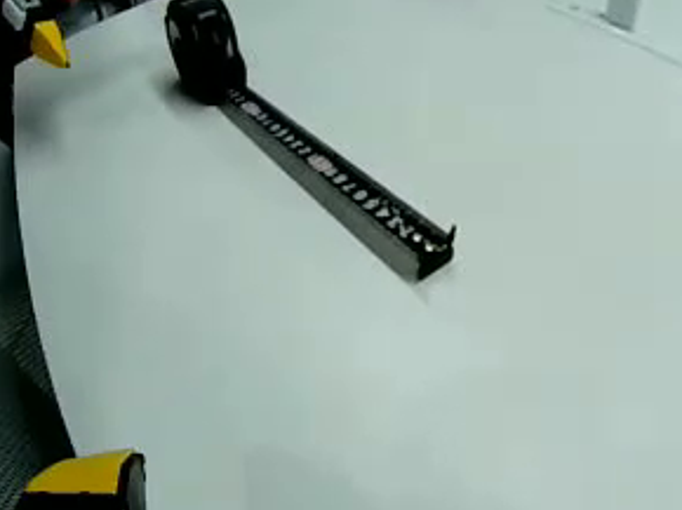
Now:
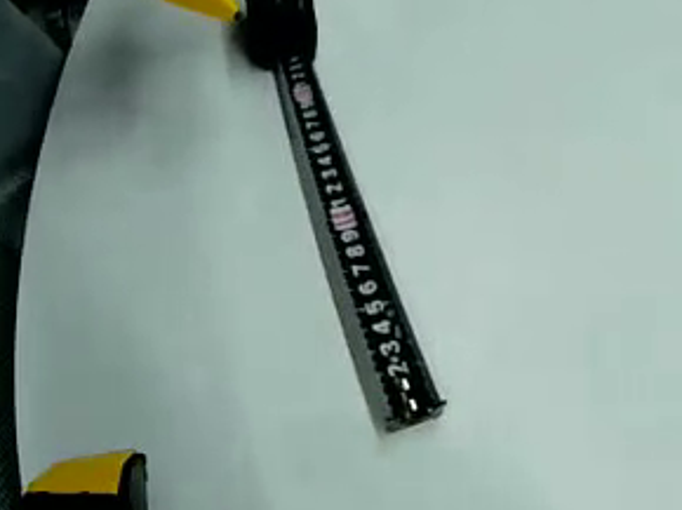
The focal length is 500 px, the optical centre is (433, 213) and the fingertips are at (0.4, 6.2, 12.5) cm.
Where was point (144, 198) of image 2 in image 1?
[140, 204]
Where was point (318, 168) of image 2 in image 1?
[294, 149]
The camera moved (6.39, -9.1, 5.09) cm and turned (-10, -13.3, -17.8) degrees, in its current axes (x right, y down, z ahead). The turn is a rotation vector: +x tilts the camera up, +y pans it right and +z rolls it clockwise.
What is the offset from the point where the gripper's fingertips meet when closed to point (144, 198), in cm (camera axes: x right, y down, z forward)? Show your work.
Match in image 1: (140, 204)
Lens distortion: large, but it mostly cancels out here
Corrected for the turn = (140, 204) rotated by (10, 13.3, 17.8) degrees = (300, 55)
Disparity in x = 300 − 144 = 156 px
Pixels from centre = 300 − 433 = -133 px
Depth = (focal length × move right − pixels from centre × move ahead) ÷ disparity = (500 × 6.39 − (-133) × 5.09) ÷ 156 = (3195 − (-676.97)) ÷ 156 = 3871.97 ÷ 156 = 24.8 cm
Right of the camera ≈ -16.2 cm
Down from the camera ≈ -0.9 cm
From the fingertips = (right, down, depth) − fingertips = (-16.2, -0.9, 24.8) − (0.4, 6.2, 12.5) = (-16.6, -7.1, 12.3) cm
Between the fingers? no
